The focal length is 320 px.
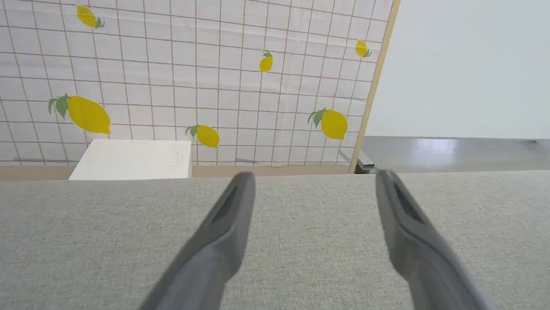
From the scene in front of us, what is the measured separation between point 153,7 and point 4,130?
43.8 cm

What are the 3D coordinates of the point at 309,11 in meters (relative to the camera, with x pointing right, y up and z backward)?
(0.078, 0.323, -0.704)

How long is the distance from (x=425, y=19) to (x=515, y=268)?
902 millimetres

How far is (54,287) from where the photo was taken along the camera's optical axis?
197 mm

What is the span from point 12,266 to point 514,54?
4.591ft

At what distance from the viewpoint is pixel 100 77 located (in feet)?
2.312

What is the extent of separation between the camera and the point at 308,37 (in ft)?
2.404

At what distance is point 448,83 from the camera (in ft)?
3.484

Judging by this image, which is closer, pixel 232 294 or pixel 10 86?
pixel 232 294

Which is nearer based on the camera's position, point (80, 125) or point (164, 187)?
point (164, 187)

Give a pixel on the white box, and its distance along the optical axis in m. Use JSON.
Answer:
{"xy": [132, 161], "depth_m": 0.719}

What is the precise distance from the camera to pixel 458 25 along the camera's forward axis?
957 millimetres

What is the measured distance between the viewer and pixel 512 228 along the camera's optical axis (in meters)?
0.285

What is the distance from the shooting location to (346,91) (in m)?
0.821

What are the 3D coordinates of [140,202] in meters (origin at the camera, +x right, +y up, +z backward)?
(-0.115, -0.041, -0.280)

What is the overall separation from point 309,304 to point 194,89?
0.643m

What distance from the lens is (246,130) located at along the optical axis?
0.830 meters

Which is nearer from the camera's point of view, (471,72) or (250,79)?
(250,79)
